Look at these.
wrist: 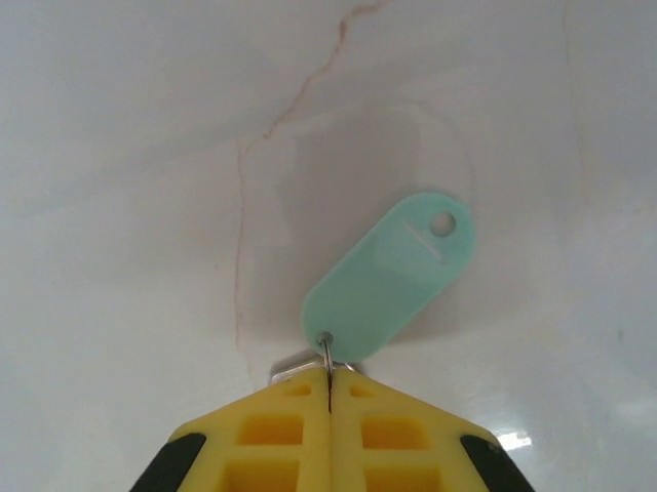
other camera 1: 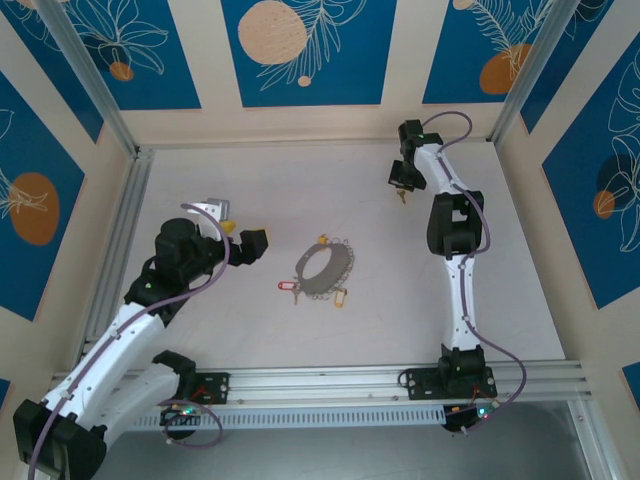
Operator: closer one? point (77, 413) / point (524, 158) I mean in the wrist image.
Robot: Point (524, 158).
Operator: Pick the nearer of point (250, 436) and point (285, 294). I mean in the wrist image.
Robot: Point (250, 436).
